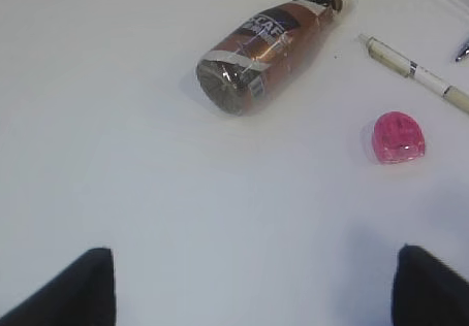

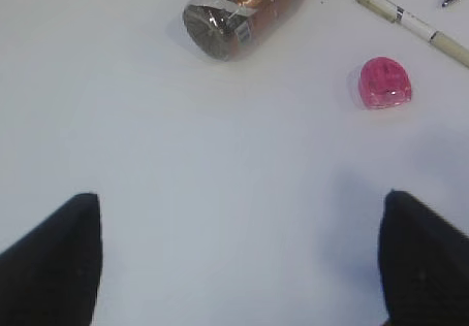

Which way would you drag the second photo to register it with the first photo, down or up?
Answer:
down
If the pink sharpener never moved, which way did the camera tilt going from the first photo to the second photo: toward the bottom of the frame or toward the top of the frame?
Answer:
toward the bottom of the frame
